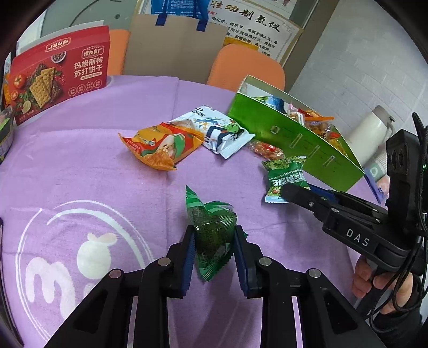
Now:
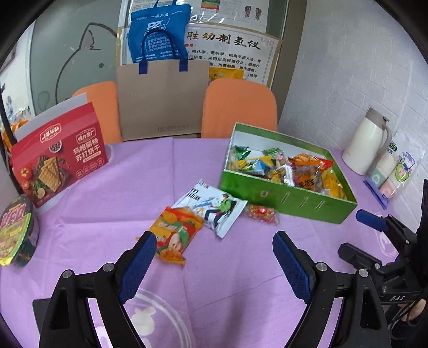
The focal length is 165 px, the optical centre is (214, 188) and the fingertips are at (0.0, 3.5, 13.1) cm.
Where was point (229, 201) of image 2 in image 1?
[236, 126]
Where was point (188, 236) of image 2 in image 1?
[184, 148]
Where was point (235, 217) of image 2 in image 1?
[240, 145]
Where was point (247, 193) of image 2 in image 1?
[254, 128]
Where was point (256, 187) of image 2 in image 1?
[266, 123]
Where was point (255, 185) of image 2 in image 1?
[266, 118]
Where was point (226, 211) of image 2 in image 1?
[233, 132]
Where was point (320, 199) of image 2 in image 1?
[331, 153]
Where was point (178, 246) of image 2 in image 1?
[170, 151]
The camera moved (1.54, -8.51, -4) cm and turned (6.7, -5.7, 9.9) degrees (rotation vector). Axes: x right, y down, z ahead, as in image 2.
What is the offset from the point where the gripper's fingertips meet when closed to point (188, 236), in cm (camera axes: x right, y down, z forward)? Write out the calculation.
Same point in image 1: (184, 148)
Lens distortion: small
Without the rotation = (184, 148) rotated by (-6.7, 5.7, -9.9) degrees = (197, 172)
Disparity in y = 172 - 236 = -64 px
Pixels from centre = 172 - 188 = -16 px
Depth = (focal length · move down - pixels from centre · move ahead) / disparity = (165 · (-8.51) - (-16) · (-4)) / (-64) = (-1404.15 - 64) / (-64) = -1468.15 / (-64) = 22.9 cm
Right of the camera ≈ -3.7 cm
Down from the camera ≈ 7.0 cm
From the fingertips = (right, down, depth) - fingertips = (-3.7, 7.0, 22.9) - (0.0, 3.5, 13.1) = (-3.7, 3.5, 9.8) cm
Between the fingers? no
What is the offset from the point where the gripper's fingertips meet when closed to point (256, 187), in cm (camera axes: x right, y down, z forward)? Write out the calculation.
Same point in image 1: (266, 123)
Lens distortion: too large to triangulate
Estimated depth ≈ 25.6 cm
Right of the camera ≈ 6.6 cm
Down from the camera ≈ 0.0 cm
From the fingertips = (right, down, depth) - fingertips = (6.6, 0.0, 25.6) - (0.0, 3.5, 13.1) = (6.6, -3.5, 12.5) cm
Between the fingers? no
